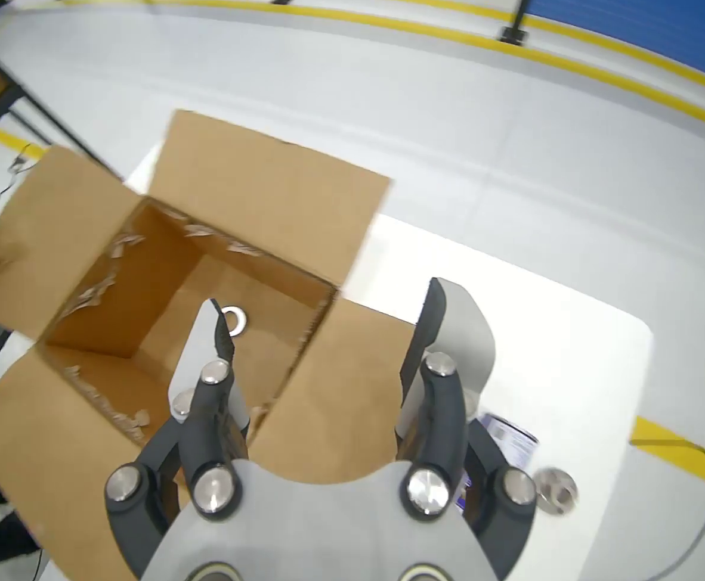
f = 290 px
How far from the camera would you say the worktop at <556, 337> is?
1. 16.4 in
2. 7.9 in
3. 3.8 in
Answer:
1. 16.4 in
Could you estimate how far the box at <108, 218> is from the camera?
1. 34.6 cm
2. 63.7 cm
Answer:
1. 34.6 cm
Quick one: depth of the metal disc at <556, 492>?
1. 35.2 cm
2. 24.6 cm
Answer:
1. 35.2 cm
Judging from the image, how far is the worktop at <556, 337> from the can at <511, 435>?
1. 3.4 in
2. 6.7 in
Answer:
2. 6.7 in
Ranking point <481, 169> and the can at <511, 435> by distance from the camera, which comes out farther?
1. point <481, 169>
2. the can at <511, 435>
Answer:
1. point <481, 169>
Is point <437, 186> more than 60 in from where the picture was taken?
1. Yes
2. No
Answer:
2. No
